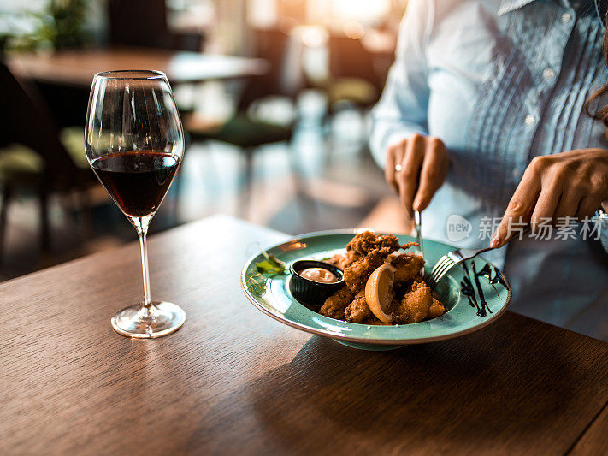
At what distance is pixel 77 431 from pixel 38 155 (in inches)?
89.1

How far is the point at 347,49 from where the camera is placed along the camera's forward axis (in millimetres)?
5572

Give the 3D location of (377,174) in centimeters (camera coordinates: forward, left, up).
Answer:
(453, -63, 46)

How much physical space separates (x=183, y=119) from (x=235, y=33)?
400 centimetres

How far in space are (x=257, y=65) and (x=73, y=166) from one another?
2010 millimetres

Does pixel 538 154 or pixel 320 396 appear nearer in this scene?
pixel 320 396

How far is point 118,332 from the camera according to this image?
663 mm

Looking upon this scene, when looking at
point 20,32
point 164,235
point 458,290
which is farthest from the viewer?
point 20,32

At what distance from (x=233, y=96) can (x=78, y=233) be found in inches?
145

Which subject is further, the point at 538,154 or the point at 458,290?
the point at 538,154

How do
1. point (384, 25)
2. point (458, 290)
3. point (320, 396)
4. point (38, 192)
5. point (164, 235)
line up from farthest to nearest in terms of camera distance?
point (384, 25)
point (38, 192)
point (164, 235)
point (458, 290)
point (320, 396)

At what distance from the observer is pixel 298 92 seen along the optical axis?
466 centimetres

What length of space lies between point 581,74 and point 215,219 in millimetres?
736

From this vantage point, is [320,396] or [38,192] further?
[38,192]

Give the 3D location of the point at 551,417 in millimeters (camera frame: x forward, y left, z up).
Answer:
(545, -251, -192)

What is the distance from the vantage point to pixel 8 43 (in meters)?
4.09

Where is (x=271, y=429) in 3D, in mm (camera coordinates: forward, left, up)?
(511, 31, -194)

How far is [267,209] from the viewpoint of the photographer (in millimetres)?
3607

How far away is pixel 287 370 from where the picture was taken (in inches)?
23.8

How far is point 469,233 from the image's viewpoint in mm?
1130

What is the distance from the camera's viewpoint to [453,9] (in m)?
1.09

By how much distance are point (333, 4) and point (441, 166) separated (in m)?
8.70

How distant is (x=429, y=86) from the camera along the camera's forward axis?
3.99 feet
